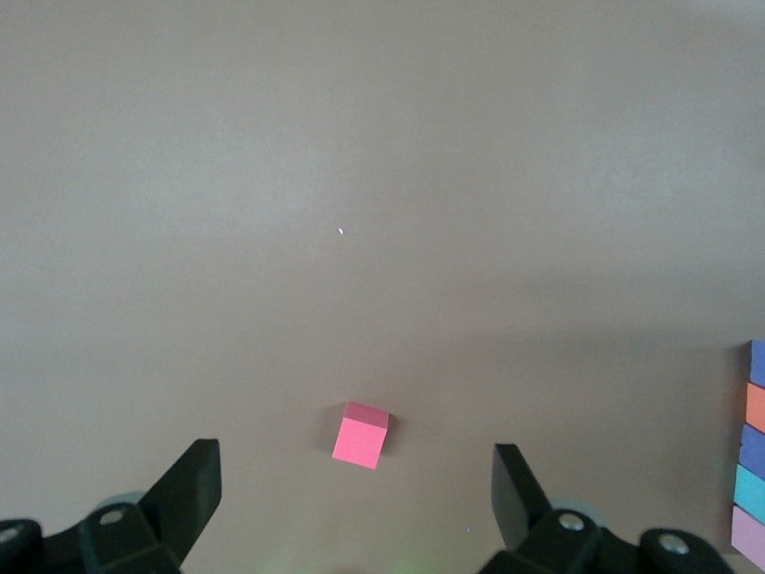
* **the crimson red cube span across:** 6.4 cm
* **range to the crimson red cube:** 61.6 cm
